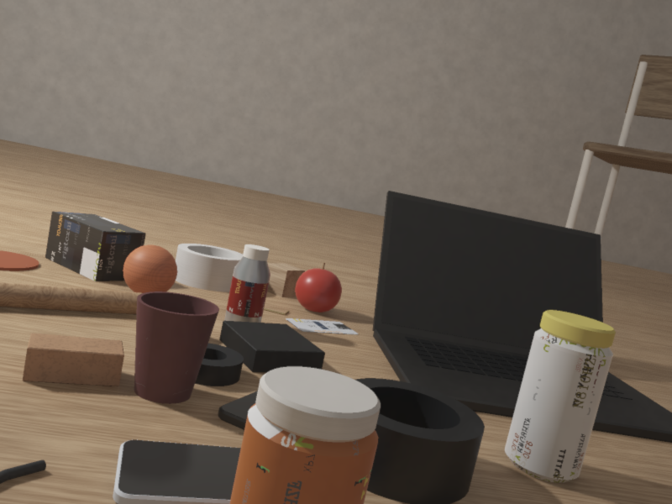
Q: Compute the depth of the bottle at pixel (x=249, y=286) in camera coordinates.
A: 0.766 m
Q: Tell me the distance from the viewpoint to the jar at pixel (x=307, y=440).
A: 0.303 m
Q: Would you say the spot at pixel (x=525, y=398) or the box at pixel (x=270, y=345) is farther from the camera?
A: the box at pixel (x=270, y=345)
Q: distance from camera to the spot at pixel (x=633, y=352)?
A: 1.137 m
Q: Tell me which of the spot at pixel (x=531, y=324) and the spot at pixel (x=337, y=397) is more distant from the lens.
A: the spot at pixel (x=531, y=324)
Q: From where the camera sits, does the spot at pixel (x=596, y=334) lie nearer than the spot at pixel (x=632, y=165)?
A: yes
